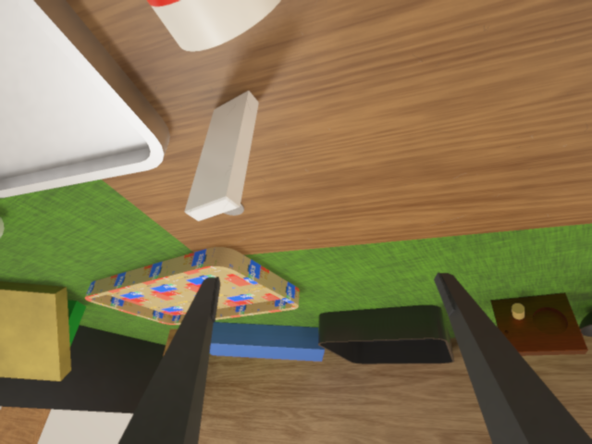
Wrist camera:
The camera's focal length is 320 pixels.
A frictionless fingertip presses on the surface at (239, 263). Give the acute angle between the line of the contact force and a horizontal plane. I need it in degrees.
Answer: About 0 deg
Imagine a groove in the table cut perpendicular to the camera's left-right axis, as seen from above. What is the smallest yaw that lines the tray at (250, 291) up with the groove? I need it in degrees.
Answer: About 55 deg
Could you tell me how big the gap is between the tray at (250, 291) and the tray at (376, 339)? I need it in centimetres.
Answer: About 9.6 cm
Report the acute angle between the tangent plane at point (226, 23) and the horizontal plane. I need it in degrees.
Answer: About 14 deg
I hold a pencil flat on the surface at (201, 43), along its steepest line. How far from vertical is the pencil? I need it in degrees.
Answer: About 74 deg
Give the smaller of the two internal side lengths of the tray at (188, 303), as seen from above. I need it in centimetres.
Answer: About 14.4 cm
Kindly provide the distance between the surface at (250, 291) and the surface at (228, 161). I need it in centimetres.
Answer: About 30.7 cm
